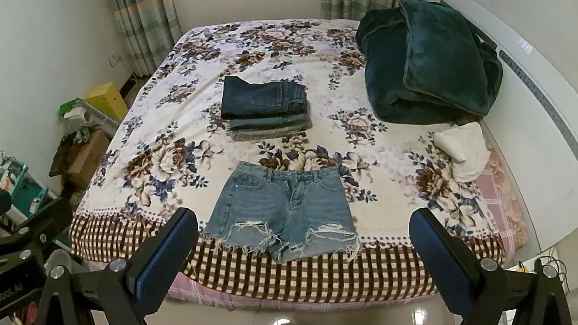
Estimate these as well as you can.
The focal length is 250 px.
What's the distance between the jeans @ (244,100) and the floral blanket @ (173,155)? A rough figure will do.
About 37 centimeters, straight-line.
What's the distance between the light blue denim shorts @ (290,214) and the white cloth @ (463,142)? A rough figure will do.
About 72 centimeters, straight-line.
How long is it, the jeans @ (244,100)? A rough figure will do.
close to 32 centimeters
